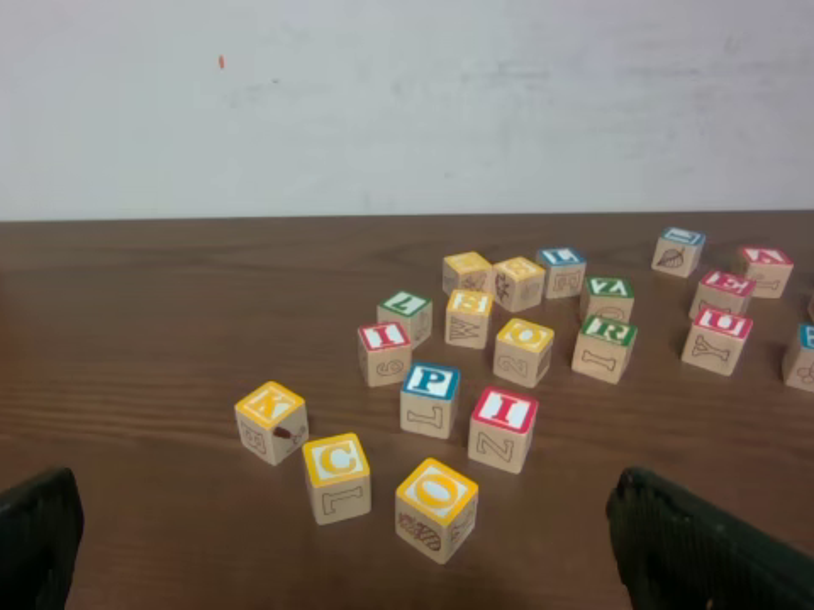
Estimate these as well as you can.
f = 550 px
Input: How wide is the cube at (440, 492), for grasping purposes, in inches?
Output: 1.6
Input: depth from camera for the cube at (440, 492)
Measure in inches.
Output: 10.1
